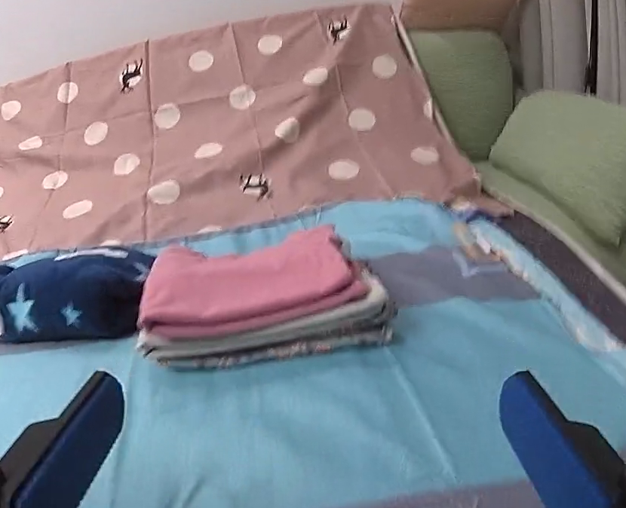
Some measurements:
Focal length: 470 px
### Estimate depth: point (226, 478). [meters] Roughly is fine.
0.29

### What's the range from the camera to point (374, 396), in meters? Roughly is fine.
0.36

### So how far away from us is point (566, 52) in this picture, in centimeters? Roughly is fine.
112

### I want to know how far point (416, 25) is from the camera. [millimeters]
1242

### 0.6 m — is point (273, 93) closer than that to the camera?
no

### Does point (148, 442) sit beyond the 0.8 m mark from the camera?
no

